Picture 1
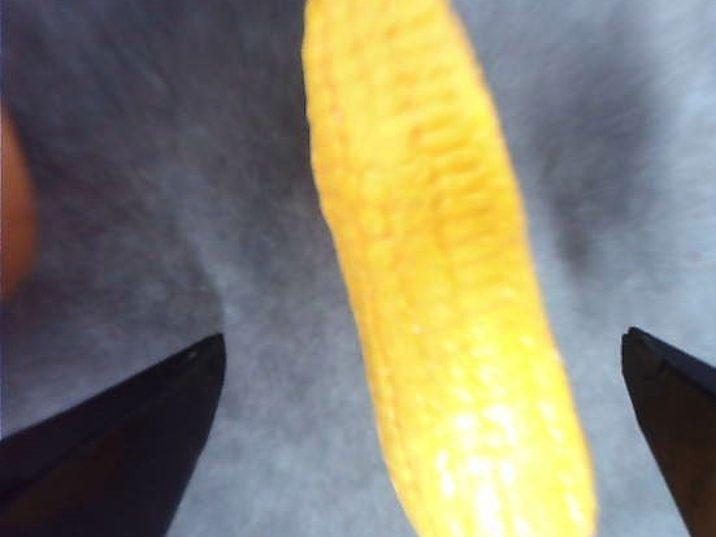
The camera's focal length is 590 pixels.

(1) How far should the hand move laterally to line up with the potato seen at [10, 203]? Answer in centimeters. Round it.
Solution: left by 7
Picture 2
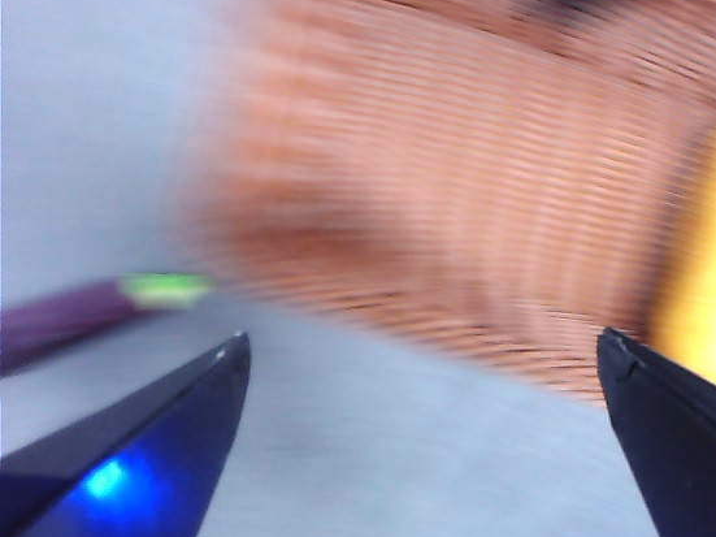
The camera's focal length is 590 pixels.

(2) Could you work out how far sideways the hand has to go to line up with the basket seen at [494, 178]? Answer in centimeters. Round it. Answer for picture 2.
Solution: right by 4
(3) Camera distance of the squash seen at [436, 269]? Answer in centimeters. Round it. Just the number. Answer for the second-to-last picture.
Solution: 11
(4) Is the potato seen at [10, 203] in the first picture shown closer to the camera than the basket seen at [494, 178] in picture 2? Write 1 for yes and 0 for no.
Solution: 1
